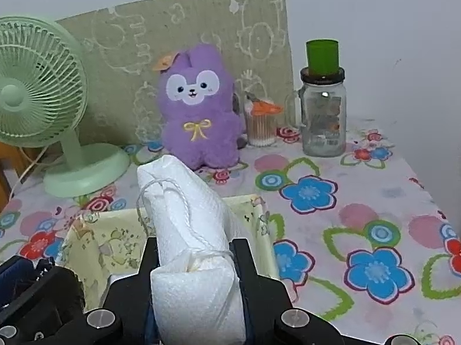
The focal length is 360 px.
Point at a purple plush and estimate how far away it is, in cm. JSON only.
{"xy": [203, 126], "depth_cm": 57.6}
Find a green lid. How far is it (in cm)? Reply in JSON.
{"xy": [320, 50], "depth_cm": 50.1}
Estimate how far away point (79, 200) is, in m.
0.586
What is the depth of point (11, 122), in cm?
48.7
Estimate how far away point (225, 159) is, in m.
0.590
